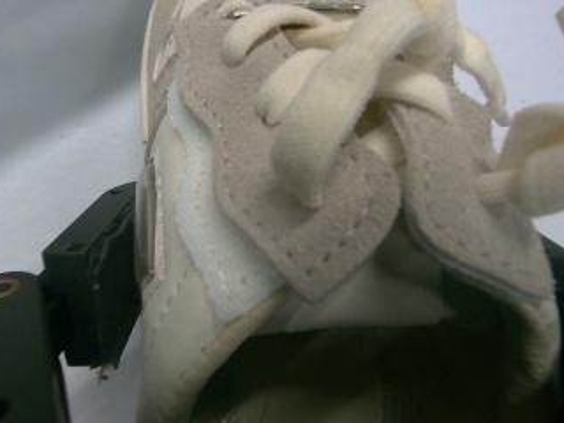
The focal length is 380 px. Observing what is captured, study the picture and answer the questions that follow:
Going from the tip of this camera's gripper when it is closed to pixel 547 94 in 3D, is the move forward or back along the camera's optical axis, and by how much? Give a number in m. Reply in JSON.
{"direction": "forward", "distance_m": 0.022}

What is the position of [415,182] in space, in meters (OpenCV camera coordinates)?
(0.015, -0.003, 0.045)

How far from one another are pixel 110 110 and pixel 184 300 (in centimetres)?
8.8

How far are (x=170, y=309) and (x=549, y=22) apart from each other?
156 mm

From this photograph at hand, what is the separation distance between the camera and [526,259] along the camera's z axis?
0.154ft

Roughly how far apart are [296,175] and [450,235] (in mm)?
19

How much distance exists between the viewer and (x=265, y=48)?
60 mm

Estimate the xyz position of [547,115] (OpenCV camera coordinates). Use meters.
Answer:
(0.029, -0.011, 0.043)

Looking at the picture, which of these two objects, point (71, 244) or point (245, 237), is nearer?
point (245, 237)

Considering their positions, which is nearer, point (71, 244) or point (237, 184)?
point (237, 184)

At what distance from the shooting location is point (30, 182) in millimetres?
109

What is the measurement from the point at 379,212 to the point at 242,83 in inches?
1.19

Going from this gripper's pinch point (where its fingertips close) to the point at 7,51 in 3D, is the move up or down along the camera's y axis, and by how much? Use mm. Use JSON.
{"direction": "up", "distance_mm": 45}

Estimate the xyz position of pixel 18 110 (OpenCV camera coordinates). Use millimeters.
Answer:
(-80, -31, 111)

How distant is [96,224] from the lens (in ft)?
0.248

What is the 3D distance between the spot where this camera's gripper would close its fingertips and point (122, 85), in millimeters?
61

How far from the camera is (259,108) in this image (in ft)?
0.174

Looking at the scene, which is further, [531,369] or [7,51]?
[7,51]

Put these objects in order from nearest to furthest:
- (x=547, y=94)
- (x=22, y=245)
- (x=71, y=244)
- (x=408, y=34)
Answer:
(x=408, y=34)
(x=71, y=244)
(x=22, y=245)
(x=547, y=94)

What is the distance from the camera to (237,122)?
0.055m

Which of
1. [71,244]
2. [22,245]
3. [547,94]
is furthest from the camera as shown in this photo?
[547,94]

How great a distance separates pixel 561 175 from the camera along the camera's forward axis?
0.042 m

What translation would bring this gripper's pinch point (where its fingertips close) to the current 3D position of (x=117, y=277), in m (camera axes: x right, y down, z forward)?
(-0.033, 0.018, -0.033)

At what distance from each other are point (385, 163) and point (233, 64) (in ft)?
0.102

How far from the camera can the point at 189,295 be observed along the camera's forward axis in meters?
0.049

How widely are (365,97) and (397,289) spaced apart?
0.089ft

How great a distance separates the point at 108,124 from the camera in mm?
114
